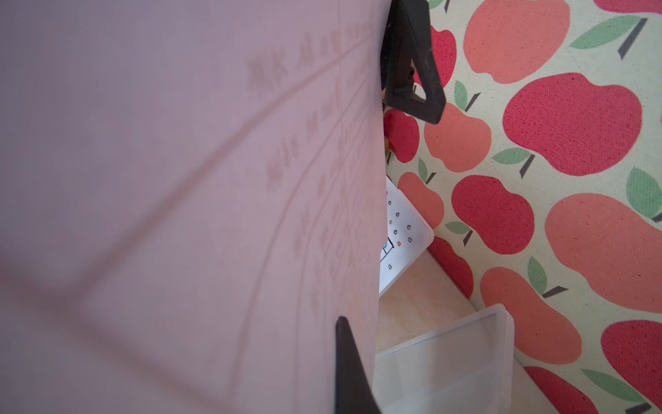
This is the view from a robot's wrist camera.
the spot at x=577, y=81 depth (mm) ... 386
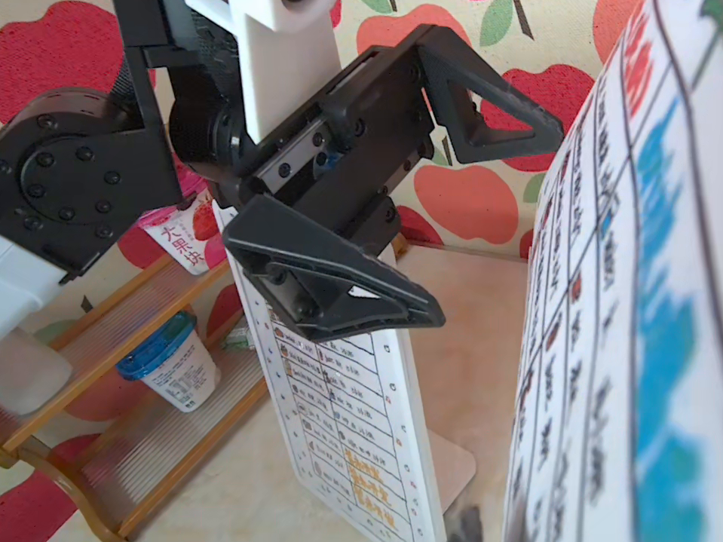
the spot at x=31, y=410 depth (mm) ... 654
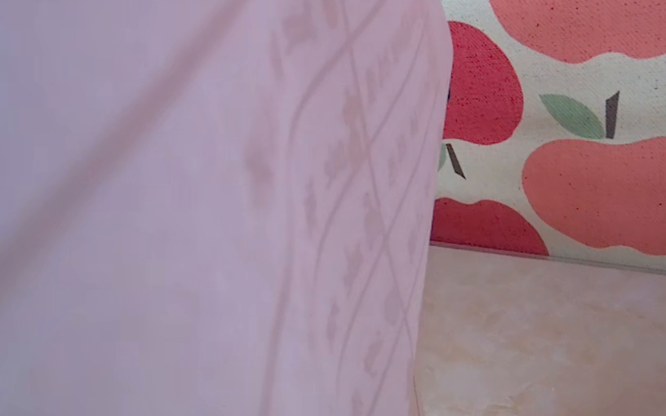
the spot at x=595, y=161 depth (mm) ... 534
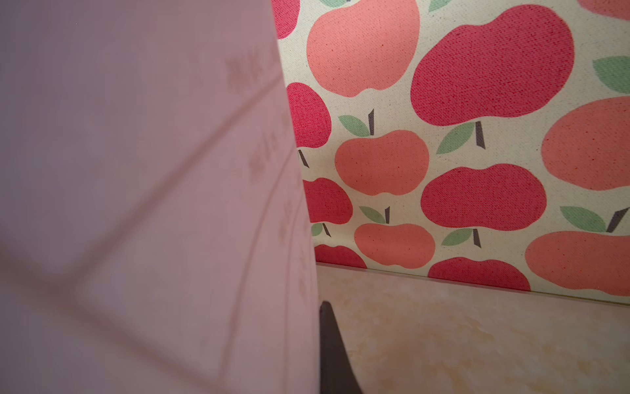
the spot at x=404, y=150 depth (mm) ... 419
